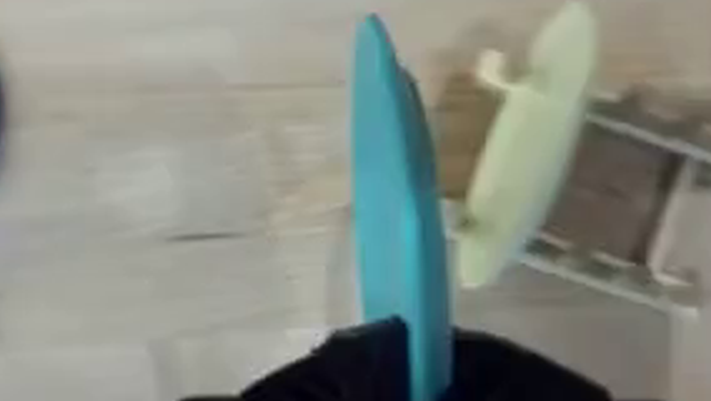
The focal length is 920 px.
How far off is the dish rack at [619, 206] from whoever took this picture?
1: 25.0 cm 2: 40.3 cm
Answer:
2
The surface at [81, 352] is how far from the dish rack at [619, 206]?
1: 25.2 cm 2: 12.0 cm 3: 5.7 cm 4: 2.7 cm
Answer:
1
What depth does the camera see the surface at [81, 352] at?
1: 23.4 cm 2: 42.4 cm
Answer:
2
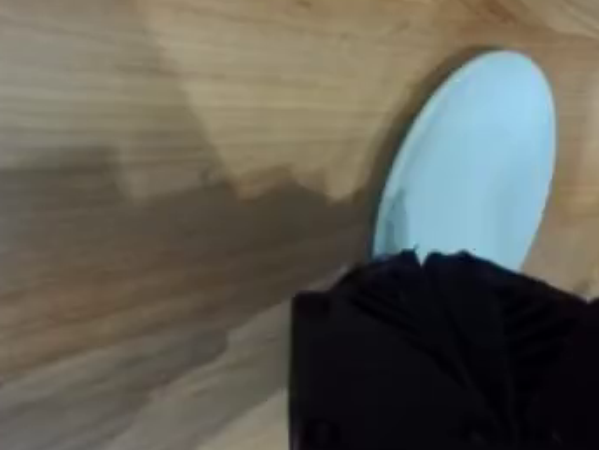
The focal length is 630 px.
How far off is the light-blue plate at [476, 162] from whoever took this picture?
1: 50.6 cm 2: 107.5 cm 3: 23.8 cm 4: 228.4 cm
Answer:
3
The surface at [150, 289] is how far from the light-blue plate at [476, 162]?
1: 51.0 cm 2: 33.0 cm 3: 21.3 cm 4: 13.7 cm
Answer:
4
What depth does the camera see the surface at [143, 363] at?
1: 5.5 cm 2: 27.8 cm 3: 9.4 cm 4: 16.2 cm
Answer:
4
